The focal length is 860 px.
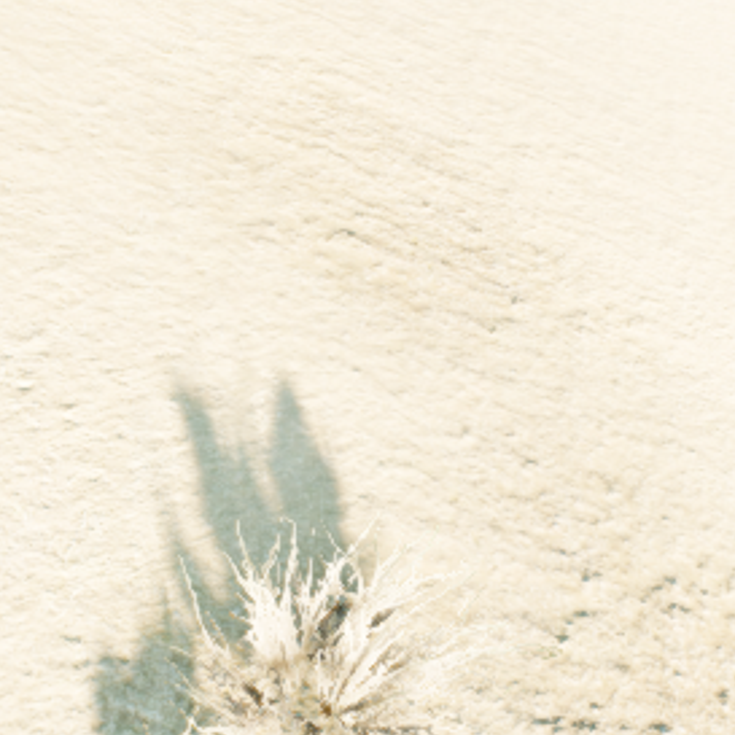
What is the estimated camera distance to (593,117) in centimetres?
1476

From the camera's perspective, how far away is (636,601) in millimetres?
7042

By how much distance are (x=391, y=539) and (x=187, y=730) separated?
8.20 feet

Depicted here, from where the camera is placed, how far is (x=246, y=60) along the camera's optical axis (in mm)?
11628

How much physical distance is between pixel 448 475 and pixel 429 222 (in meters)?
3.95

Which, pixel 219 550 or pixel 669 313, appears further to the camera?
pixel 669 313

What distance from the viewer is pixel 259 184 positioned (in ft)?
31.6

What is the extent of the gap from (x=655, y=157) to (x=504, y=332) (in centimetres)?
671

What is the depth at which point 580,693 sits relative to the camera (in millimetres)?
6113

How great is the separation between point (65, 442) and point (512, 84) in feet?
34.5

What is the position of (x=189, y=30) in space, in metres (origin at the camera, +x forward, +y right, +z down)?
(11.64, -2.22, -4.02)

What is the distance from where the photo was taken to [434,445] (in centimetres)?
758

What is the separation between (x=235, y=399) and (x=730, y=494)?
5103 millimetres

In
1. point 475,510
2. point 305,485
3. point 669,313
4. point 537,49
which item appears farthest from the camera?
point 537,49

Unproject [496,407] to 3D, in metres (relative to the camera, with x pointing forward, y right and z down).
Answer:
(8.30, 1.23, 0.45)

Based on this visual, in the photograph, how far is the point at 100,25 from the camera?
10888mm

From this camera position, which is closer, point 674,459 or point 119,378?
point 119,378

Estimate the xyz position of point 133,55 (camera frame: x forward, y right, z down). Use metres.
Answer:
(10.66, -2.69, -3.43)

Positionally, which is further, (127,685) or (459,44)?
(459,44)

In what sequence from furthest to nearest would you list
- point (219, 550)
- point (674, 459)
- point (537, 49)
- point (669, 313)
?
point (537, 49), point (669, 313), point (674, 459), point (219, 550)

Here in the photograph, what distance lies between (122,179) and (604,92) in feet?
32.3

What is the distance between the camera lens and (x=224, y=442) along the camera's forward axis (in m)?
6.72

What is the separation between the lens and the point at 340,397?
299 inches
